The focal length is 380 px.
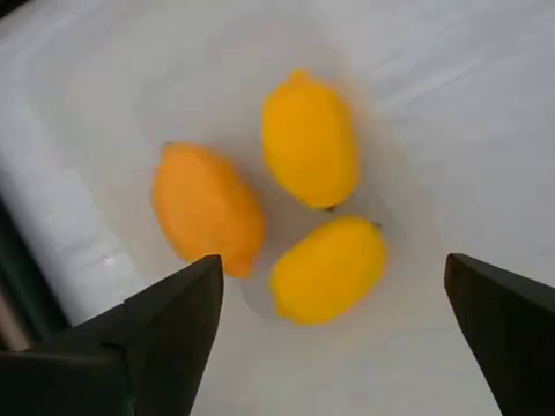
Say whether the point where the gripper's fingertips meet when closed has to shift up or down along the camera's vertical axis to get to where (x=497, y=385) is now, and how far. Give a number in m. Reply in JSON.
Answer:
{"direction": "down", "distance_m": 0.020}

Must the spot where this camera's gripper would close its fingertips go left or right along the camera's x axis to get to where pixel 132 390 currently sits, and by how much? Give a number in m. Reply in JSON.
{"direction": "left", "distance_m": 0.040}

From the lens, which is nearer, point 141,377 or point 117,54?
point 141,377

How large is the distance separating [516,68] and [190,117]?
0.187 metres

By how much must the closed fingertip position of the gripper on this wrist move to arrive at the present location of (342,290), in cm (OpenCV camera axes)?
(1.4, 1.9, 6.6)

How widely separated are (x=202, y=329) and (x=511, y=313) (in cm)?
6.9

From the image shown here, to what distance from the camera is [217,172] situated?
0.186 m

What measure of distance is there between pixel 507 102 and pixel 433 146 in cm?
4.6

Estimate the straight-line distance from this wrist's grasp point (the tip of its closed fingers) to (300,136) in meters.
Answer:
0.082

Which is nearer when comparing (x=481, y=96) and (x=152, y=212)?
(x=481, y=96)

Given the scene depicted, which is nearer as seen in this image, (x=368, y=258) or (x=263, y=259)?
(x=368, y=258)

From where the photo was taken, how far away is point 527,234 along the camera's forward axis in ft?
0.669

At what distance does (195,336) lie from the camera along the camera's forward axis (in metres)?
0.087

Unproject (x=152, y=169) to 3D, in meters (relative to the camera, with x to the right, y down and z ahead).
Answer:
(-0.078, -0.024, 0.238)

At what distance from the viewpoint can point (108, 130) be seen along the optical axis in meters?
0.240

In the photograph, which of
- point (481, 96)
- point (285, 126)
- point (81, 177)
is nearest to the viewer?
point (285, 126)

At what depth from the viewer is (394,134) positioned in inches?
8.29

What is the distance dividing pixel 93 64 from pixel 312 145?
15.7 cm

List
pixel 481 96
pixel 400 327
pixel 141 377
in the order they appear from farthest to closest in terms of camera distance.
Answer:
pixel 400 327, pixel 481 96, pixel 141 377

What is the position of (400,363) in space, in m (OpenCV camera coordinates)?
(0.076, 0.096, 0.225)

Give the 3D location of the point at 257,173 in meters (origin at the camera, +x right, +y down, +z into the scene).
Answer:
(-0.012, -0.020, 0.227)

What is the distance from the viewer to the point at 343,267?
0.172 metres

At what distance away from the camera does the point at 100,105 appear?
0.239 m

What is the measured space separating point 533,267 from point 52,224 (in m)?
0.301

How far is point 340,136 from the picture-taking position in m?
0.169

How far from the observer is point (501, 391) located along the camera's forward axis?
79 millimetres

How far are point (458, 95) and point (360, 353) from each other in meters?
0.163
